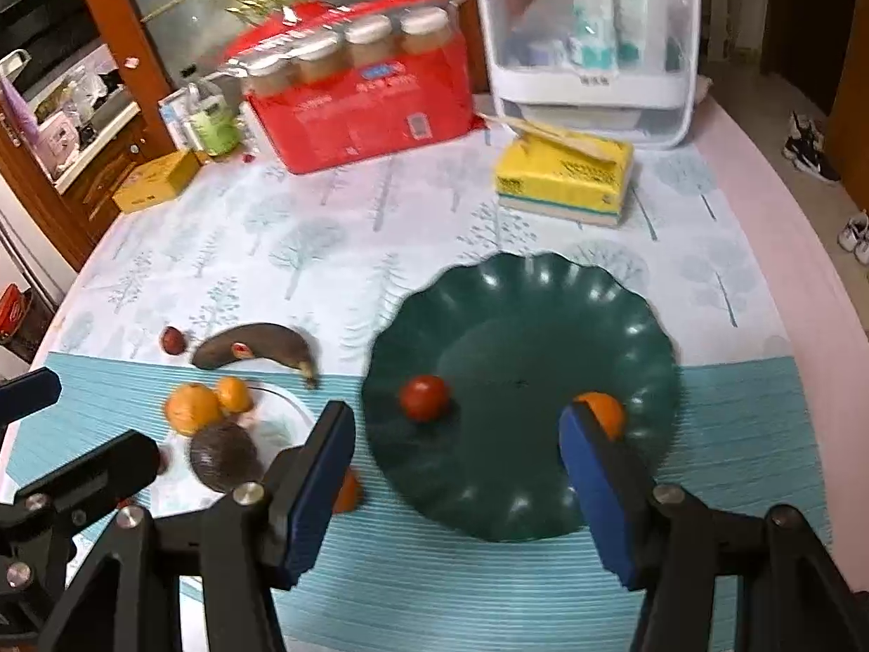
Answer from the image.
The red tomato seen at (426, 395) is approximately 1.4 inches in width.
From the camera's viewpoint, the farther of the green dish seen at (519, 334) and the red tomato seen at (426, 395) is the green dish.
